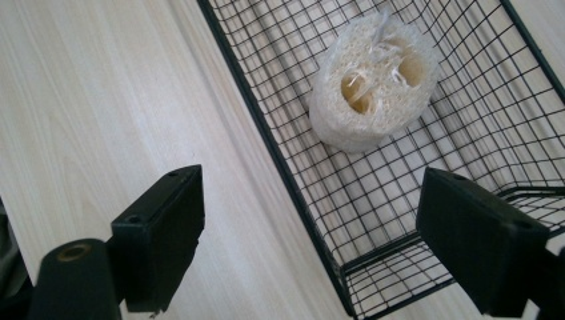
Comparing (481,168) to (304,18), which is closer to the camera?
(481,168)

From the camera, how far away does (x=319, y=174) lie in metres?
0.227

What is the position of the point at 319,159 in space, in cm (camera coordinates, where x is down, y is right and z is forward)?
(0.0, 2.9, 23.0)

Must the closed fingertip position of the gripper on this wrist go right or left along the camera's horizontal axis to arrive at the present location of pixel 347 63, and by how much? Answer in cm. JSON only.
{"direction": "right", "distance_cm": 2.5}

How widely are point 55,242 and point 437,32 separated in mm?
360

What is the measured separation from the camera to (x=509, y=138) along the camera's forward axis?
0.217 metres

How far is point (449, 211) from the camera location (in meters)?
0.081

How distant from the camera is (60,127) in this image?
25.5cm

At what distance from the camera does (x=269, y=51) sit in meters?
0.241

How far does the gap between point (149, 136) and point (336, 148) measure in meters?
0.157

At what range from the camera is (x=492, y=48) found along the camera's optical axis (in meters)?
0.222

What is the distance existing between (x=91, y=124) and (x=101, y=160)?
34mm

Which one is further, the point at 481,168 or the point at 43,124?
the point at 43,124

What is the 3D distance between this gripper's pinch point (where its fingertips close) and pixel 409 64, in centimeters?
9.0

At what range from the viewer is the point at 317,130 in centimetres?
20.6

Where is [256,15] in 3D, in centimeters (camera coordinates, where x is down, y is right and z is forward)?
(-12.2, -2.2, 24.5)

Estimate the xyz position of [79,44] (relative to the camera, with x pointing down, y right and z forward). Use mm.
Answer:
(-104, -184, 260)

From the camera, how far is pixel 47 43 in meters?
0.263

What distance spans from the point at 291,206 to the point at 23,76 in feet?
0.885

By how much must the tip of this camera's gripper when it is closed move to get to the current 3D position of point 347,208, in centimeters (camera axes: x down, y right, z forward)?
(3.1, 4.2, 11.3)

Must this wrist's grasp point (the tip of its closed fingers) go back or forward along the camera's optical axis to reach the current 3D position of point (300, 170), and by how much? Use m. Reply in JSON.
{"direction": "forward", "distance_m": 0.119}

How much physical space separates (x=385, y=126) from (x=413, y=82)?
1.12 inches

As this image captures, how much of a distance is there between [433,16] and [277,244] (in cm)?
21.9

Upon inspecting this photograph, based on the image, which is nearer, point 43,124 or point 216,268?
point 216,268

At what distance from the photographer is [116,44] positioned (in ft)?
0.842
